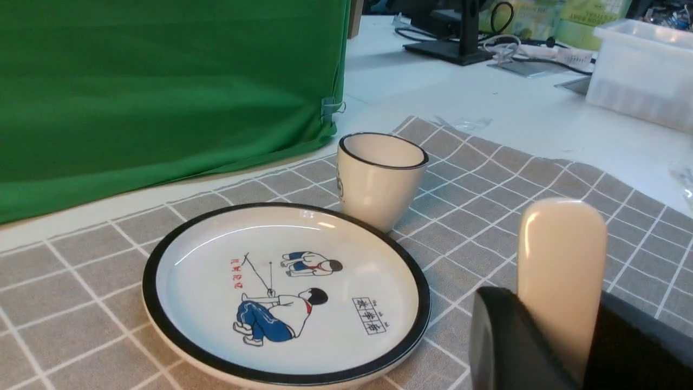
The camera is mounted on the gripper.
**The spot at pixel [612, 273] — depth? (Unit: cm) Number only.**
44.6

**Roughly how much farther back than the spot at pixel [231, 362] is the spot at pixel [67, 240]? (Unit: cm) Number only.**
8.3

**What is the depth value of the spot at pixel [47, 372]? (Unit: cm) Number only.**
26.1

